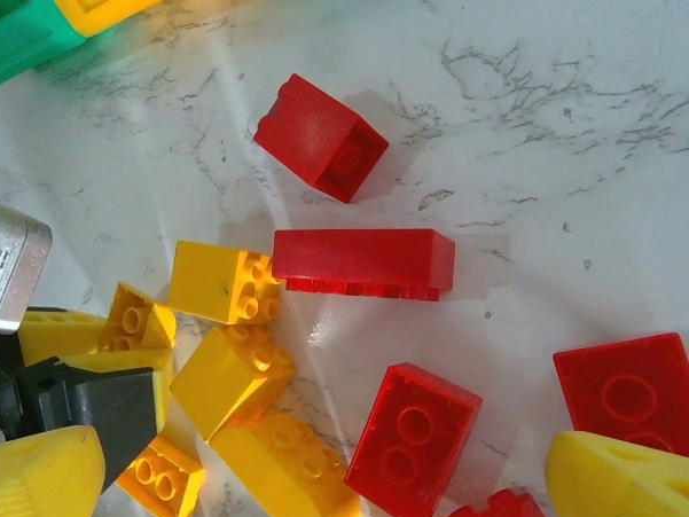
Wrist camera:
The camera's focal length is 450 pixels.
In the camera image, which one lacks the other on its left side: the curved yellow brick at x=292, y=472 or the separate red brick at x=422, y=415?
Answer:
the curved yellow brick
Reading the objects left to right like words in a sentence, does the separate red brick at x=422, y=415 come after or before the curved yellow brick at x=292, y=472?
Answer:
after
